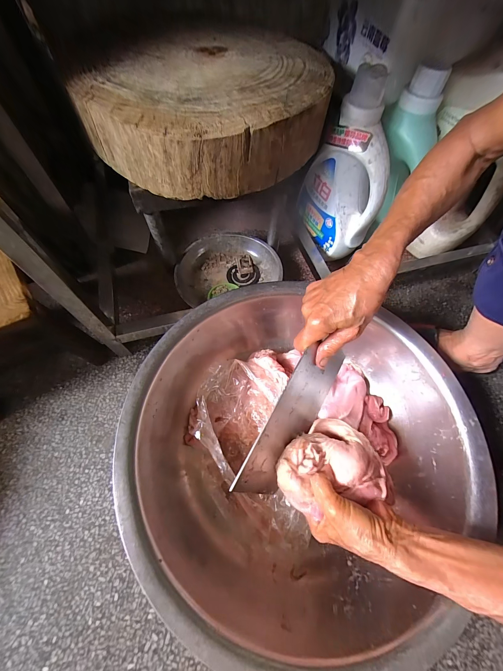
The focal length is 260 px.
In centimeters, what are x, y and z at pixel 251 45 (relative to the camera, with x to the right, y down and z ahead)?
(0.0, -46.1, 41.5)

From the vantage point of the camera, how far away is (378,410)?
423 millimetres

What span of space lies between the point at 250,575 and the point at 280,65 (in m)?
0.710

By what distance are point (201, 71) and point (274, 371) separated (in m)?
0.446

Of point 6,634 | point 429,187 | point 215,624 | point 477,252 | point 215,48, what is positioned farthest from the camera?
point 477,252

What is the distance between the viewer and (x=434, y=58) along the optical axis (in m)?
0.448

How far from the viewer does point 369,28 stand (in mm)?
455

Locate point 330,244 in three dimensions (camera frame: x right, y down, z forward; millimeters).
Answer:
(163, -186, 536)

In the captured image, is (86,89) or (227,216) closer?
(86,89)

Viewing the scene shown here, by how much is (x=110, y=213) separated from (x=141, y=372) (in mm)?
461

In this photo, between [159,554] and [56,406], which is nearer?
[159,554]

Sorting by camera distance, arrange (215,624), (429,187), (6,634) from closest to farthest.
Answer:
1. (215,624)
2. (429,187)
3. (6,634)

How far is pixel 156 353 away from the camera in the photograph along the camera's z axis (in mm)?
351

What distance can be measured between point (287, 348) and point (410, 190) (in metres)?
0.295

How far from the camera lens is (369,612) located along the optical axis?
27.9 cm

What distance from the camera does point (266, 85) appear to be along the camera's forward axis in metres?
0.354

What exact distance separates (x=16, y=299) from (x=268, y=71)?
0.454 metres

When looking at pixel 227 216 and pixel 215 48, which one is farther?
pixel 227 216

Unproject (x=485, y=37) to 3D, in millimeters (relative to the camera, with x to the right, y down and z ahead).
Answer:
(403, -513, 449)

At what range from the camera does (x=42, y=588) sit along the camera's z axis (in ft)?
1.098

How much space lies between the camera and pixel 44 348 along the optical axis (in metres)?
0.392

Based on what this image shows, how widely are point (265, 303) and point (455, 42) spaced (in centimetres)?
54.2

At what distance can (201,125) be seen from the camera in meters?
0.305
